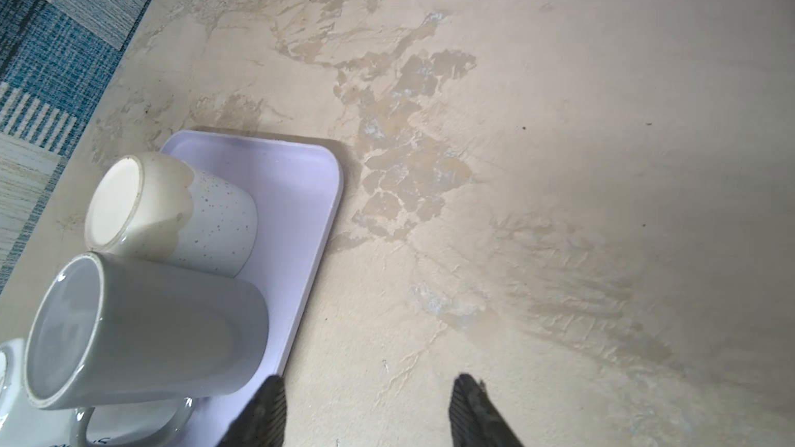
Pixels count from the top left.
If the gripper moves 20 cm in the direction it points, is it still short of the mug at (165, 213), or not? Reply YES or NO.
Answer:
NO
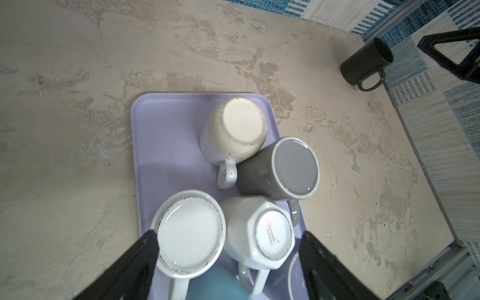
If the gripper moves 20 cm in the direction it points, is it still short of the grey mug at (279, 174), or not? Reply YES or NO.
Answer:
NO
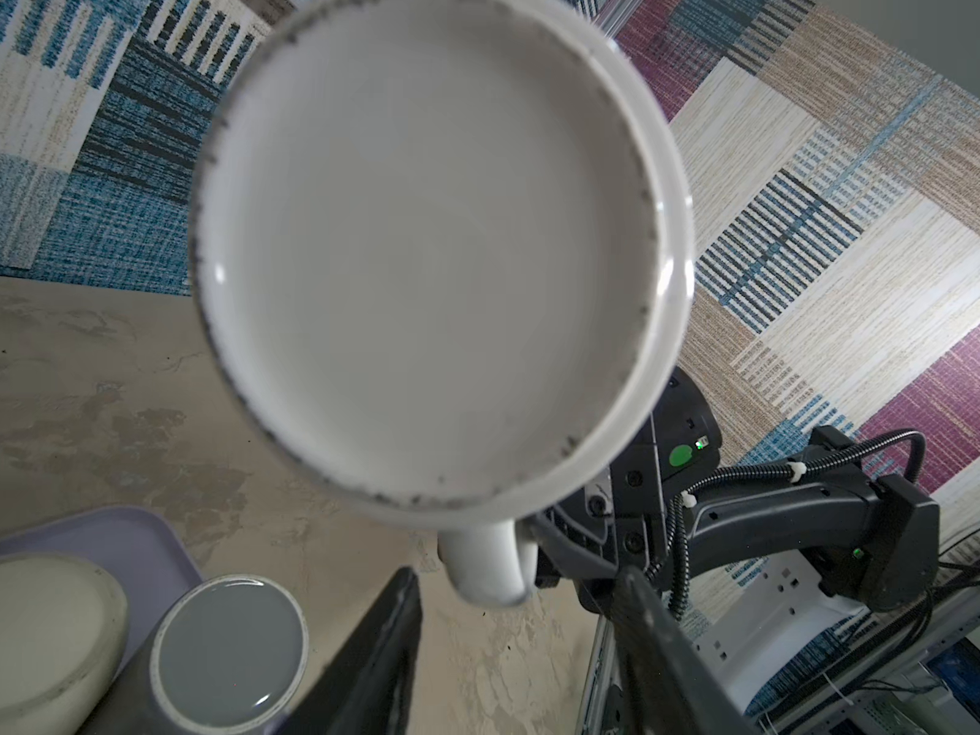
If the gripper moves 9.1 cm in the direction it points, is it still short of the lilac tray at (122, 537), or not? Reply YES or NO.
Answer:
YES
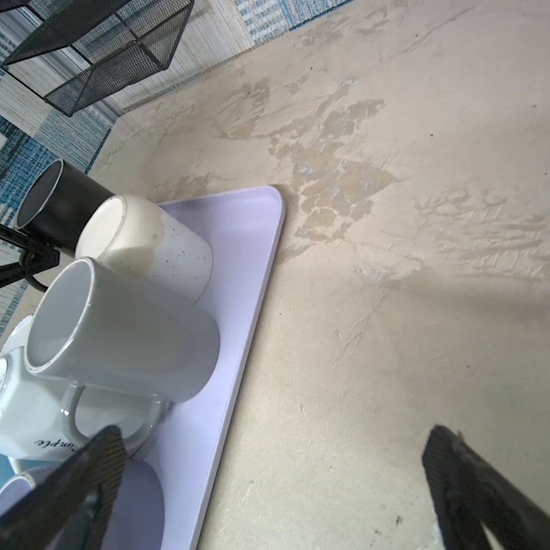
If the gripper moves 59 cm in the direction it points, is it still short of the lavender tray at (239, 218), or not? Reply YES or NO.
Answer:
NO
